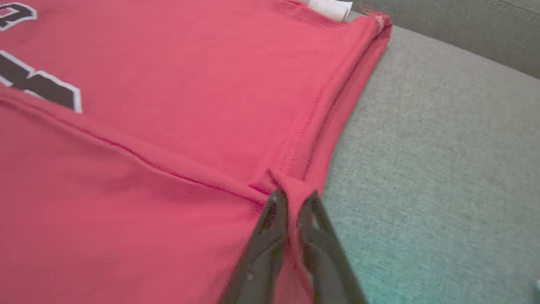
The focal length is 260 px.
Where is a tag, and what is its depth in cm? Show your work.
Pixel: (333, 8)
Endpoints: (308, 3), (349, 12)
Size in pixels = √((349 - 308)² + (12 - 3)²) = 42 px
True size ≈ 2.8 cm
Distance from the camera = focal length × true size / size in pixels = 260 × 2.8 / 42 = 17.3 cm
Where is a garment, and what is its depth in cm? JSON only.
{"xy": [153, 101], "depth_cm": 13.6}
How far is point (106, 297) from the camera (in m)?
0.089
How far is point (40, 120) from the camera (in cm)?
11.9
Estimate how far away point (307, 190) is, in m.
0.096
